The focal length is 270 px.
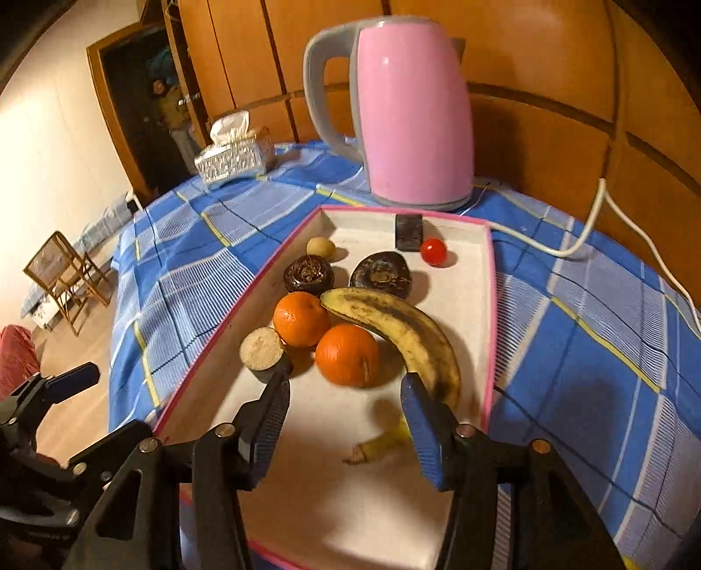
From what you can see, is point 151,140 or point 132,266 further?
point 151,140

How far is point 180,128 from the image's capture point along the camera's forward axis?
1.66m

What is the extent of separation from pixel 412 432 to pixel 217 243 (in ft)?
1.18

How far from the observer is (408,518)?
0.11 meters

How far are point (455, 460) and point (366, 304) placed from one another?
0.12m

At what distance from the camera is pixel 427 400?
94mm

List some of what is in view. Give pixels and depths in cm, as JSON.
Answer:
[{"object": "cherry tomato", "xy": [434, 251], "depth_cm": 22.5}, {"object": "pink kettle", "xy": [412, 122], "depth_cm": 22.5}, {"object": "tray", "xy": [491, 333], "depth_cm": 15.2}, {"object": "banana", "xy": [394, 326], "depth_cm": 16.0}, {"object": "cut dark-skinned chunk", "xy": [262, 350], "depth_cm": 17.5}, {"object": "tissue box", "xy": [231, 156], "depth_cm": 48.6}]

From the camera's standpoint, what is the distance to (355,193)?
35.9 centimetres

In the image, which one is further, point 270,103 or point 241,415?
point 270,103

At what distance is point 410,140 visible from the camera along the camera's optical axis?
24.1cm

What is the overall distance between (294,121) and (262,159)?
24.7cm

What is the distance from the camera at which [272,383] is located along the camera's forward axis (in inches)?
4.08

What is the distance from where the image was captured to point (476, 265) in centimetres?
22.7

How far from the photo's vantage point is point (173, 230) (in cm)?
42.0

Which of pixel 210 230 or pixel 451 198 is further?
pixel 210 230

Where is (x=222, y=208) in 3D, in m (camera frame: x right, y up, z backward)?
(-0.225, 0.180, -0.436)

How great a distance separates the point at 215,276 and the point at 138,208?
2.03 meters

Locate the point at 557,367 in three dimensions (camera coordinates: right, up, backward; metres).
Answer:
(0.161, -0.046, -0.154)
